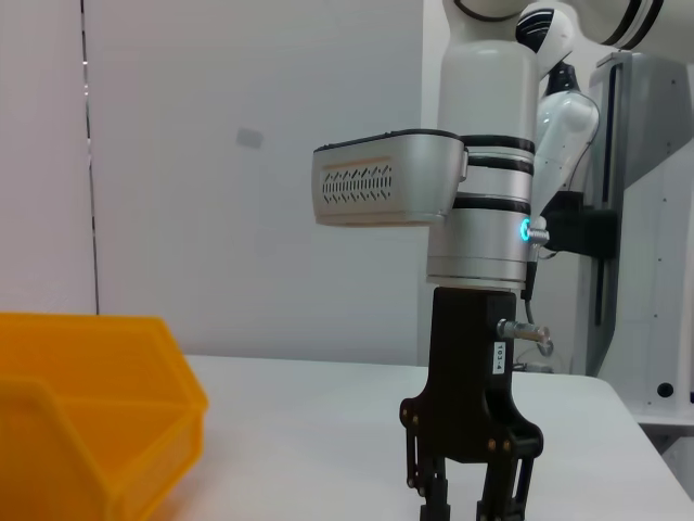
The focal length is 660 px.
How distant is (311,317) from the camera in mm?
805

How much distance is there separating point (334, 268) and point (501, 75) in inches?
18.47

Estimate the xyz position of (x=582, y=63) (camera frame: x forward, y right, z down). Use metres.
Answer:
(2.324, 0.846, -0.697)

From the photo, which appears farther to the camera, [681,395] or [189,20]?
[681,395]

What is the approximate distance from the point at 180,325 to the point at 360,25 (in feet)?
1.37

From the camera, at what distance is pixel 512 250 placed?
0.34 m

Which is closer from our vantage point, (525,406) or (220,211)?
(525,406)

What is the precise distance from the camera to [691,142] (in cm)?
175.5

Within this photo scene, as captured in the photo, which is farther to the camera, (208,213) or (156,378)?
(208,213)

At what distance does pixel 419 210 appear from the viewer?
0.31m

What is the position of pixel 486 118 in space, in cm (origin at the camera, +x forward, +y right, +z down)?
(34.3, 7.6, -7.5)

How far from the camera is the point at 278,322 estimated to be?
81.0 cm

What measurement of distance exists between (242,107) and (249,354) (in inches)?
11.76

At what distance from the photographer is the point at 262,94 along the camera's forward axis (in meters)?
0.77

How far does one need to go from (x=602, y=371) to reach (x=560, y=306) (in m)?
0.41

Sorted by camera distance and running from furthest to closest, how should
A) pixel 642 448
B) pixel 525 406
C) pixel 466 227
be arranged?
pixel 525 406 → pixel 642 448 → pixel 466 227

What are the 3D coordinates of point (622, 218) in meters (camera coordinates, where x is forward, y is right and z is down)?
(1.838, 0.780, -0.124)

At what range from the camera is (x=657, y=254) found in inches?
72.79

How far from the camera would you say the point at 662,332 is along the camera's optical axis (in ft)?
6.21

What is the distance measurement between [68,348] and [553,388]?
1.512ft

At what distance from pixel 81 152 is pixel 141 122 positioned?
0.260 ft

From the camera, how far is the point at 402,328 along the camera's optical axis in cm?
79.7

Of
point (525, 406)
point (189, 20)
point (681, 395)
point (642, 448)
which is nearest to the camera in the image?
point (642, 448)
